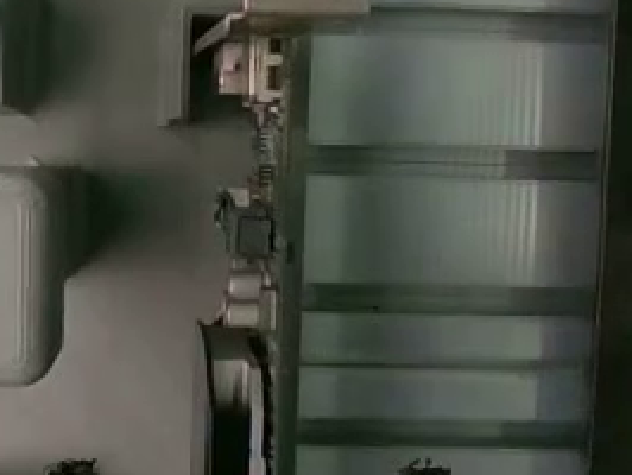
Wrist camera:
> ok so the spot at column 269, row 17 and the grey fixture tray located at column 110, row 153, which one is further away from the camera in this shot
The grey fixture tray located at column 110, row 153 is farther.
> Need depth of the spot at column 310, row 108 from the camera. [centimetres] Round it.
27 centimetres.
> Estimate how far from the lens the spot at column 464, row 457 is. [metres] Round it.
It's roughly 0.28 metres from the lens.
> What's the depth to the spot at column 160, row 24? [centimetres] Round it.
Around 25 centimetres.
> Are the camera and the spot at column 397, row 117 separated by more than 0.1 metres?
yes
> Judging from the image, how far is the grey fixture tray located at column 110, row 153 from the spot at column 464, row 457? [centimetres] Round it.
I get 13 centimetres.
